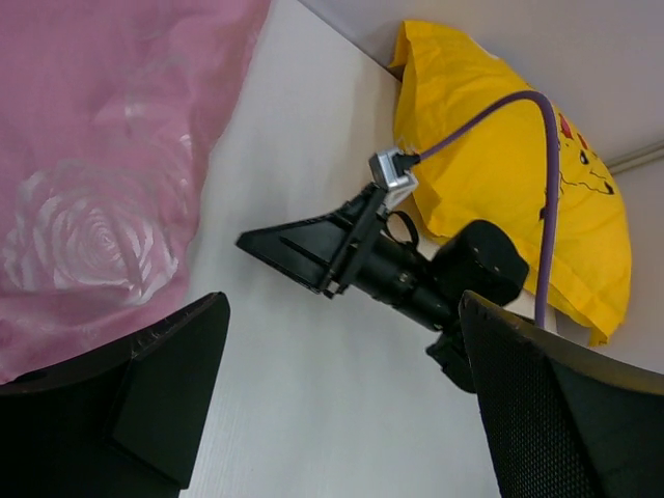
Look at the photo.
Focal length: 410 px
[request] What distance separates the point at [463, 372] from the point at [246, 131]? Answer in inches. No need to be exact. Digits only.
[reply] 15
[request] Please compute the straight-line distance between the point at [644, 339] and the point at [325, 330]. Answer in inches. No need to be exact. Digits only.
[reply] 28
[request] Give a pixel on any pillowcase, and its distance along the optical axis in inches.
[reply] [93, 156], 11 in
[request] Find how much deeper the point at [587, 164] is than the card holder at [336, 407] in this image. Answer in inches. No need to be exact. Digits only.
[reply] No card holder in view
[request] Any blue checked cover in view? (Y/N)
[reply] N
